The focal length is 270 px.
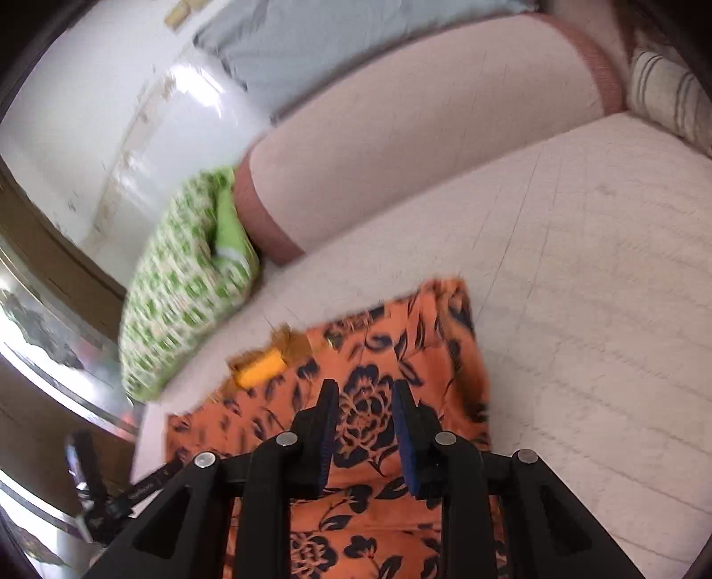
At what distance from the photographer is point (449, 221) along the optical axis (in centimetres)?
27.5

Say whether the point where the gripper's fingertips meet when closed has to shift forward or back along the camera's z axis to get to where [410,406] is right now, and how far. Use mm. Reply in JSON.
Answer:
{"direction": "back", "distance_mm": 33}

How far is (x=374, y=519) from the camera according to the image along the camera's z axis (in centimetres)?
13.6

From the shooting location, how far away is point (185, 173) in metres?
0.63

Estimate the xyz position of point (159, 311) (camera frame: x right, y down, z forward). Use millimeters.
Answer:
(-367, -3, 412)

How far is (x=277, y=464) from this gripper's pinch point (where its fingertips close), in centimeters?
6.9

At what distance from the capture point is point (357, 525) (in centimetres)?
14.0

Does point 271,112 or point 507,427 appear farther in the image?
point 271,112

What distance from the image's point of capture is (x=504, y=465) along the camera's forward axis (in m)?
0.06

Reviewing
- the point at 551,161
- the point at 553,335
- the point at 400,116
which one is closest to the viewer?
the point at 553,335

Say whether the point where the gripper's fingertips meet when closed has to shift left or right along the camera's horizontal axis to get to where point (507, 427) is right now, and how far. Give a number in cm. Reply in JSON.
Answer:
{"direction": "right", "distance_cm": 8.7}

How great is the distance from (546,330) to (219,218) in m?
0.55

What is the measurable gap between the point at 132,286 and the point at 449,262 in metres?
0.61

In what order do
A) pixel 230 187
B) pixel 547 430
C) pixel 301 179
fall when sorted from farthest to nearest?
1. pixel 230 187
2. pixel 301 179
3. pixel 547 430

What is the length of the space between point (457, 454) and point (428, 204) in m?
0.31

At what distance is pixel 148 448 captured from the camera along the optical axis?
0.42m

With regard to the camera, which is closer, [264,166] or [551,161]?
[551,161]

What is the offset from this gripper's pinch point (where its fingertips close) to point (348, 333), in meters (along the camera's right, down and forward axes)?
(-0.011, -0.018, 0.111)

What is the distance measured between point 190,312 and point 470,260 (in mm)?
433

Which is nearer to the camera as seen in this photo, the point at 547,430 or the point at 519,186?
the point at 547,430

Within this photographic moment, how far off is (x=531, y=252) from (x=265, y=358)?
28.7 centimetres

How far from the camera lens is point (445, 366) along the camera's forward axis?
0.15m

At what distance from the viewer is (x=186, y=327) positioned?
1.400 feet

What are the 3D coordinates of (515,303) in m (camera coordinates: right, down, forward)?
(0.115, -0.007, 0.179)

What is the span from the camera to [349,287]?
30.9 centimetres

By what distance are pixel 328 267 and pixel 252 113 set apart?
0.52 m

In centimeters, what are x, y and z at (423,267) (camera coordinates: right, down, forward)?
(6.1, -4.4, 25.8)
